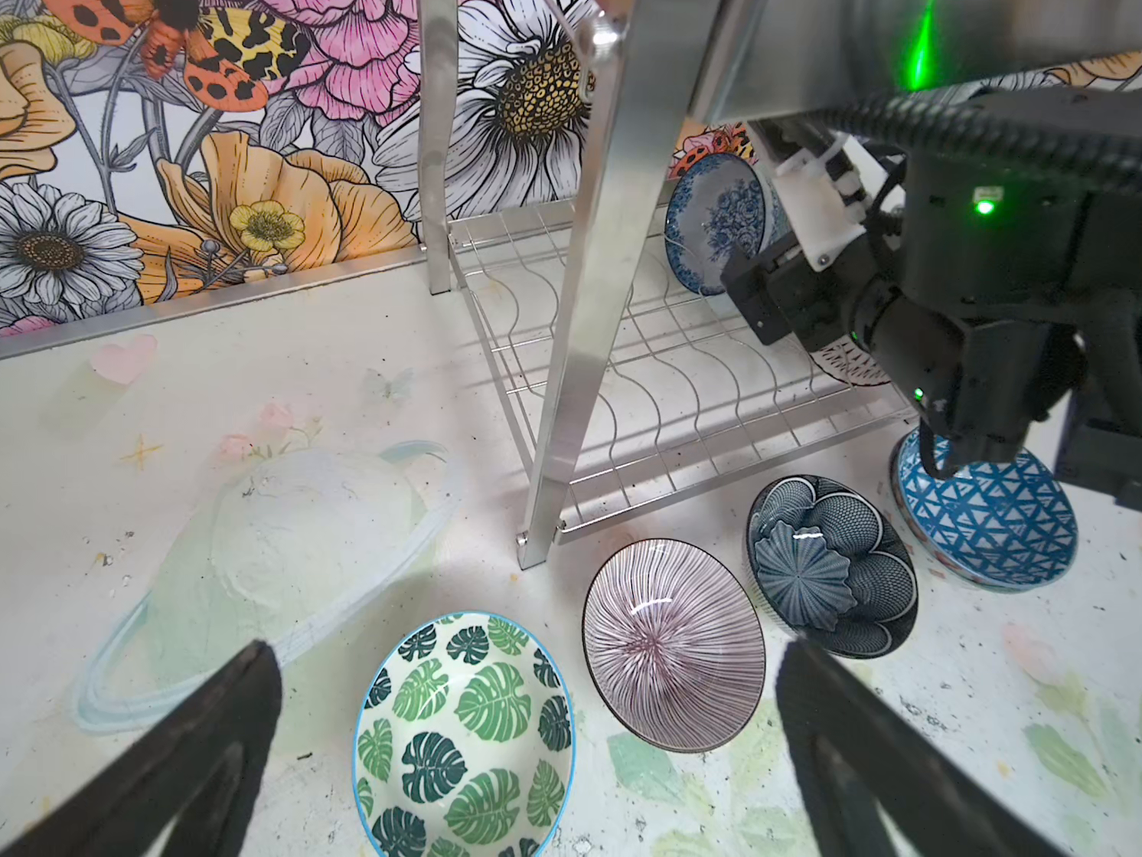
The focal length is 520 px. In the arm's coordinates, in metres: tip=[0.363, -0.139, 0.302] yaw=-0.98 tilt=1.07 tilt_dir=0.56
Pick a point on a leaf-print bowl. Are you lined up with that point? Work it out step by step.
Leaf-print bowl: pixel (464, 733)
Going straight down, the gripper lands at: (499, 737)
Error right in the image ≈ -0.023 m
Error up in the image ≈ 0.002 m
Image right, in the arm's axes = (cos(yaw), sin(yaw)) = (cos(-0.98), sin(-0.98)) = (0.557, -0.830)
Image up, in the arm's axes = (-sin(yaw), cos(yaw)) = (0.830, 0.557)
Move = error right × image right + error up × image up = -0.023 × (0.557, -0.830) + 0.002 × (0.830, 0.557) = (-0.011, 0.020) m
Goal = tip + move = (0.363, -0.139) + (-0.011, 0.020) = (0.352, -0.119) m
Distance to move = √((-0.011)² + 0.020²) = 0.023 m
Lined up (within 0.02 m)? 0.023 ≥ 0.02, so no
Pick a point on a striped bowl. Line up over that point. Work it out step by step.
Striped bowl: pixel (676, 647)
Going straight down, the gripper lands at: (499, 737)
Error right in the image ≈ 0.120 m
Error up in the image ≈ 0.047 m
Image right, in the arm's axes = (cos(yaw), sin(yaw)) = (cos(-0.98), sin(-0.98)) = (0.557, -0.830)
Image up, in the arm's axes = (-sin(yaw), cos(yaw)) = (0.830, 0.557)
Move = error right × image right + error up × image up = 0.120 × (0.557, -0.830) + 0.047 × (0.830, 0.557) = (0.106, -0.073) m
Goal = tip + move = (0.363, -0.139) + (0.106, -0.073) = (0.469, -0.212) m
Distance to move = √(0.106² + (-0.073)²) = 0.129 m
Lined up before moving (within 0.02 m)? 0.129 ≥ 0.02, so no
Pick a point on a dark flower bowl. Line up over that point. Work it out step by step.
Dark flower bowl: pixel (835, 567)
Going straight down, the gripper lands at: (499, 737)
Error right in the image ≈ 0.247 m
Error up in the image ≈ 0.098 m
Image right, in the arm's axes = (cos(yaw), sin(yaw)) = (cos(-0.98), sin(-0.98)) = (0.557, -0.830)
Image up, in the arm's axes = (-sin(yaw), cos(yaw)) = (0.830, 0.557)
Move = error right × image right + error up × image up = 0.247 × (0.557, -0.830) + 0.098 × (0.830, 0.557) = (0.219, -0.150) m
Goal = tip + move = (0.363, -0.139) + (0.219, -0.150) = (0.582, -0.289) m
Distance to move = √(0.219² + (-0.150)²) = 0.265 m
Lined up before moving (within 0.02 m)? 0.265 ≥ 0.02, so no
